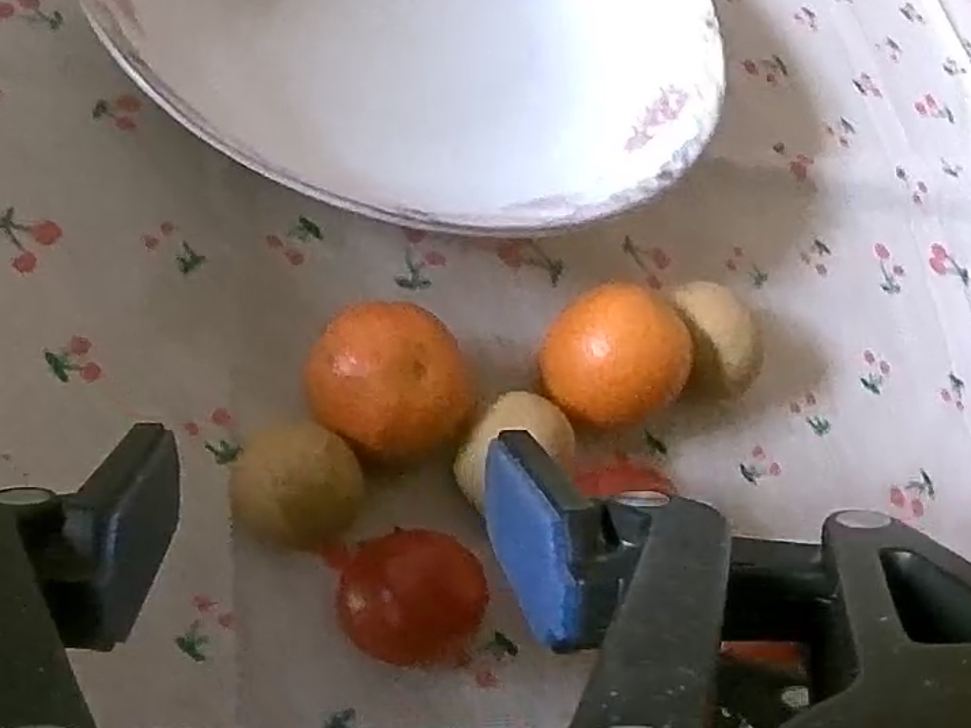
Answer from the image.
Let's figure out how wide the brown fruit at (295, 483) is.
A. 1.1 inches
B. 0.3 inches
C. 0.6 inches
A. 1.1 inches

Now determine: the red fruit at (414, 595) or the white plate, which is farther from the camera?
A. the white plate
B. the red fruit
A. the white plate

